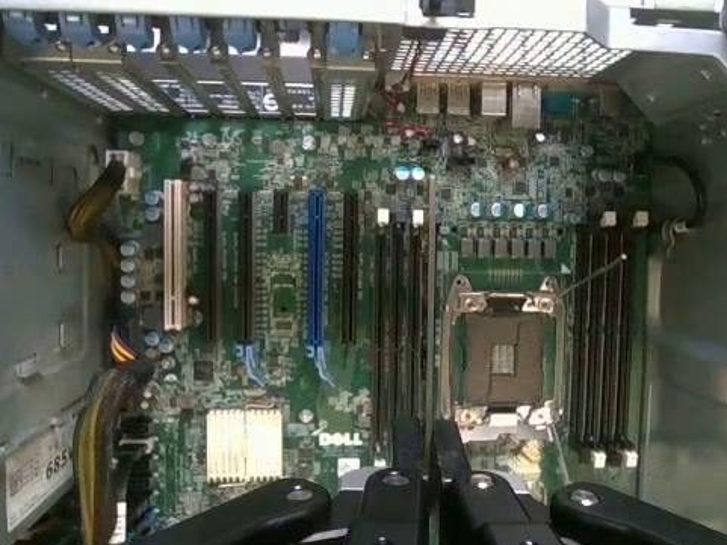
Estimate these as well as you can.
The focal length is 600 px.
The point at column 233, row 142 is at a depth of 35.3 centimetres.
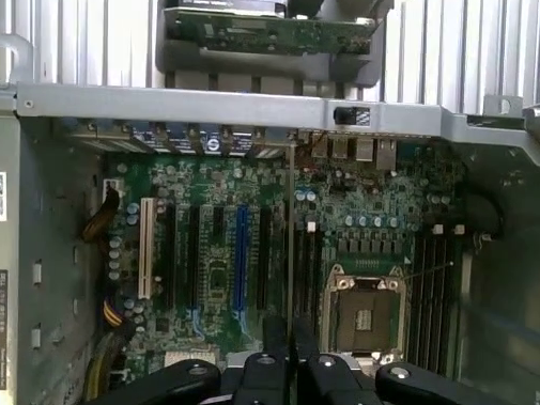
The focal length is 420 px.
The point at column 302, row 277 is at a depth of 37.9 centimetres.
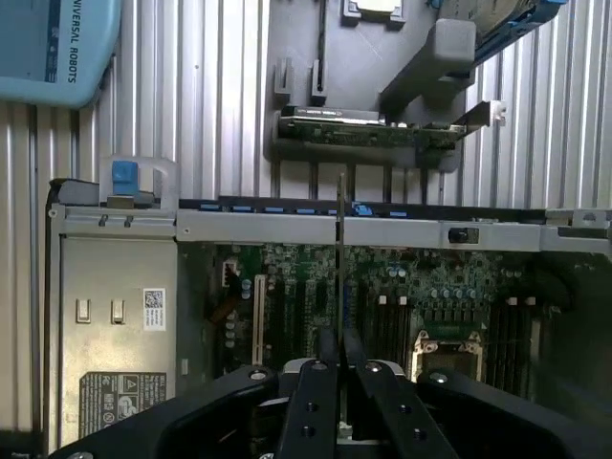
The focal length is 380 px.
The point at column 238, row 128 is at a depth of 38.3 centimetres.
